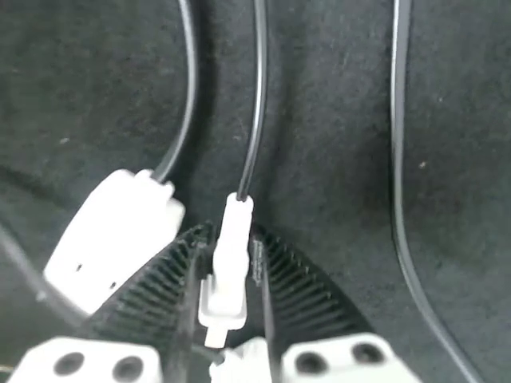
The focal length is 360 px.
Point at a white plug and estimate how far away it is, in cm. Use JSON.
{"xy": [130, 217], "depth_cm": 11.0}
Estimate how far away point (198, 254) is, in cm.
11.3
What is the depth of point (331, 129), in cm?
10.9
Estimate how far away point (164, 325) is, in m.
0.086
